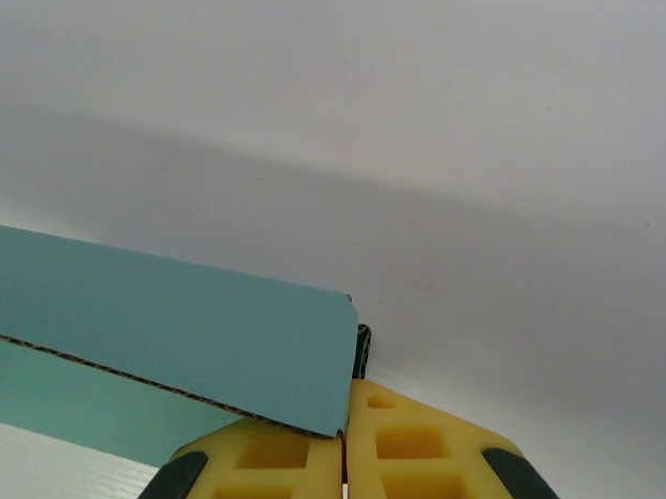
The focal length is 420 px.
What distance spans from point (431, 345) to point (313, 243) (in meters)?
0.073

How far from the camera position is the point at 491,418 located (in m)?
0.180

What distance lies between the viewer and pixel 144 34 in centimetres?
24.5

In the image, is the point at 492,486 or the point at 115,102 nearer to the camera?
the point at 492,486

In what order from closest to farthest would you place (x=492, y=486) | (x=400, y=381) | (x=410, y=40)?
(x=492, y=486)
(x=400, y=381)
(x=410, y=40)

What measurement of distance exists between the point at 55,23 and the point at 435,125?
234mm

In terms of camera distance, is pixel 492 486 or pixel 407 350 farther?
pixel 407 350

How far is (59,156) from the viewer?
230 millimetres

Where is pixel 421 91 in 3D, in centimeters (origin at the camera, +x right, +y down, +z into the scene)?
(4.7, -8.4, 22.2)

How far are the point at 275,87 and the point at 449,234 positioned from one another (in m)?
0.122

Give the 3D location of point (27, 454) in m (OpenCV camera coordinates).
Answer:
(-0.139, 0.093, 0.193)

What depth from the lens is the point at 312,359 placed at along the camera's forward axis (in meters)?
0.075

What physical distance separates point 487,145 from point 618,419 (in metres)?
0.136

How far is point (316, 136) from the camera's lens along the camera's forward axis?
22.0 centimetres

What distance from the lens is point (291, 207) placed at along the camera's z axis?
21.1 cm

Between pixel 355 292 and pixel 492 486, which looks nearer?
pixel 492 486

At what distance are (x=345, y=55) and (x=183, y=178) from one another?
11.0 cm

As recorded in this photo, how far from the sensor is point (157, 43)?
243 millimetres

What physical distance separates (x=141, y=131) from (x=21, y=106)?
3.01 inches

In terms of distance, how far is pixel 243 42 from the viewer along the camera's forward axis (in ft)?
0.780

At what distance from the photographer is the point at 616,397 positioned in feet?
0.585

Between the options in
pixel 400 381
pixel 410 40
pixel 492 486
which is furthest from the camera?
pixel 410 40

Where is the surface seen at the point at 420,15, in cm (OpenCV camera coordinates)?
(4.9, -13.1, 23.3)
